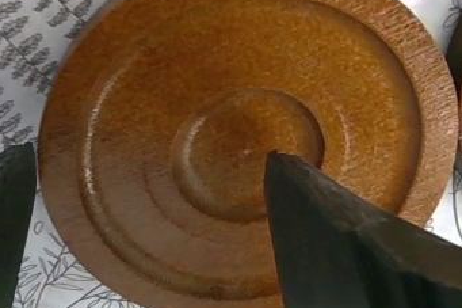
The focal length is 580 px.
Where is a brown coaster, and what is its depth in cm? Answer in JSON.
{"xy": [258, 54], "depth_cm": 14.2}
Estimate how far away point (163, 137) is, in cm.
15.1
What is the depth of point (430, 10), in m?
0.149
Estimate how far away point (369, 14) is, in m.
0.136
